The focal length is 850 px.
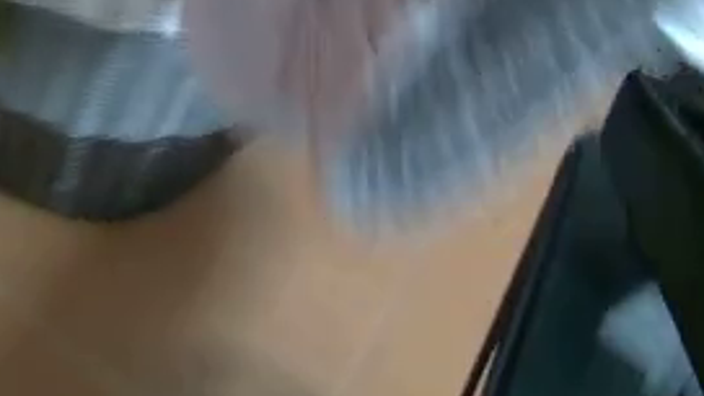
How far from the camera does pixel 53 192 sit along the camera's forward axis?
0.829 m

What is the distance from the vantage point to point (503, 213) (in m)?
1.105

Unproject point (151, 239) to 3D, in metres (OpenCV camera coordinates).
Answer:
(-0.216, 0.043, 0.884)

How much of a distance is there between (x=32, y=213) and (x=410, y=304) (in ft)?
1.404

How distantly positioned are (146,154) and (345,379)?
0.318m

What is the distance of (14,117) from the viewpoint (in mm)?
720

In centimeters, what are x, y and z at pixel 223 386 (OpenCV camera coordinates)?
(-13.0, 18.7, 84.1)

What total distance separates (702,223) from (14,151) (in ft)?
2.371

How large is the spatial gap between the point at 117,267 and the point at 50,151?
0.153 metres

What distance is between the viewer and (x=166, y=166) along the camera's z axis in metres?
0.812

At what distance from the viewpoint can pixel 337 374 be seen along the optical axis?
898 mm

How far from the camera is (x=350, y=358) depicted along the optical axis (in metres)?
0.912

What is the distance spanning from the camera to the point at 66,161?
30.47 inches

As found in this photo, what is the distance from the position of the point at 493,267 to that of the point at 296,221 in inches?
9.94

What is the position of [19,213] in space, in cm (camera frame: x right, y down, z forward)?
(-34.6, 1.6, 83.8)

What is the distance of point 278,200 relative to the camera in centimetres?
96.5

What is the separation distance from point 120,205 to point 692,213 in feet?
2.479

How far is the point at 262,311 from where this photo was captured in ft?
2.934
